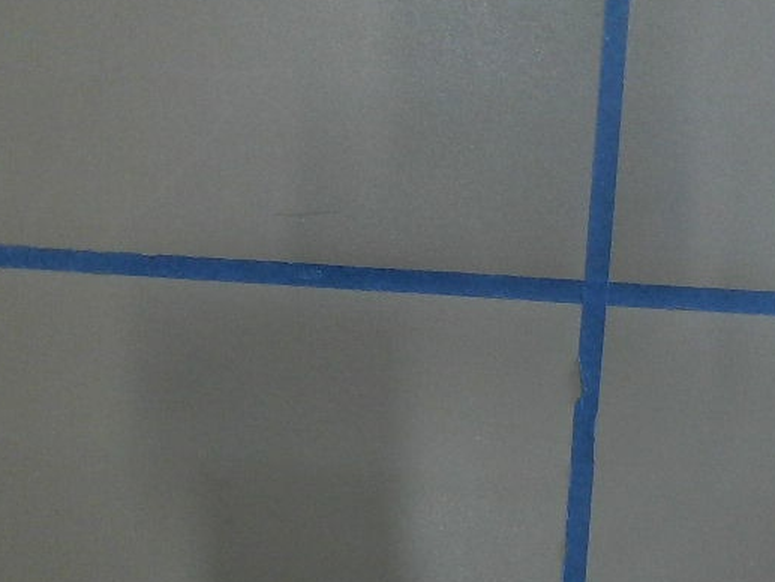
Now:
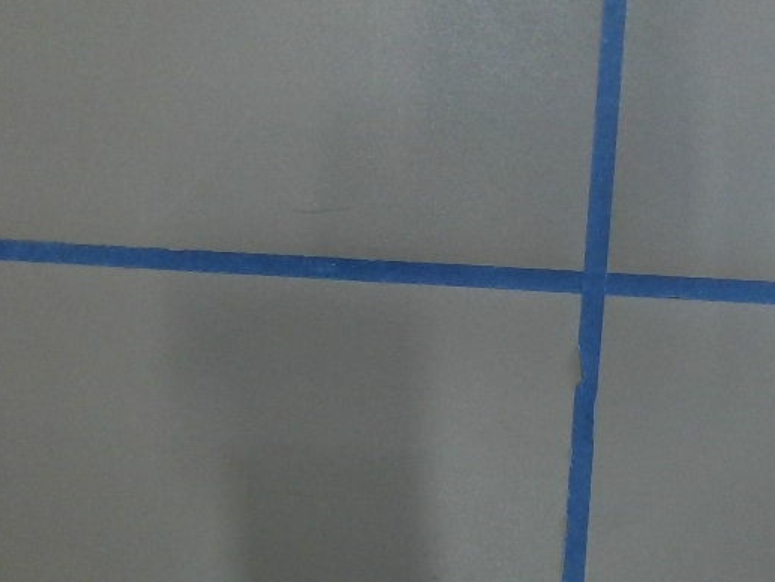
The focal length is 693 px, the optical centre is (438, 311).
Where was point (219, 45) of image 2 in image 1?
[197, 37]
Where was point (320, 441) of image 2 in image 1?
[303, 460]
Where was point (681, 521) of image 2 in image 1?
[685, 543]
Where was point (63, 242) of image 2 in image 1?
[26, 246]
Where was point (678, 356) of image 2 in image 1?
[682, 370]
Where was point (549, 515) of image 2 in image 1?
[547, 537]
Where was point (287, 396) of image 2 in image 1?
[268, 412]
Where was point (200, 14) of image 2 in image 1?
[176, 3]
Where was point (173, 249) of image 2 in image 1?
[145, 254]
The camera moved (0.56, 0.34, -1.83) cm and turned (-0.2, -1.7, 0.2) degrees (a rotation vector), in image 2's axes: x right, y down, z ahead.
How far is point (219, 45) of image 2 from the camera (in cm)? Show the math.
Match in image 1: (197, 37)
Lens distortion: small
Without the rotation = (197, 37) rotated by (0.2, 1.7, -0.2) degrees = (219, 38)
Shift in y = 38 − 45 = -7 px, too small to triangulate
Estimated depth ≈ 31.9 cm
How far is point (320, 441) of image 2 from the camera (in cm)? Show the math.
Match in image 1: (303, 460)
Lens distortion: small
Without the rotation = (303, 460) rotated by (0.2, 1.7, -0.2) degrees = (325, 457)
Shift in y = 457 − 441 = 16 px
Pixels from centre = 457 − 311 = 146 px
Depth = (focal length × move down − pixels from centre × move ahead) ÷ shift = (693 × 0.34 − 146 × (-1.83)) ÷ 16 = (235.62 − (-267.18)) ÷ 16 = 502.8 ÷ 16 = 31.4 cm
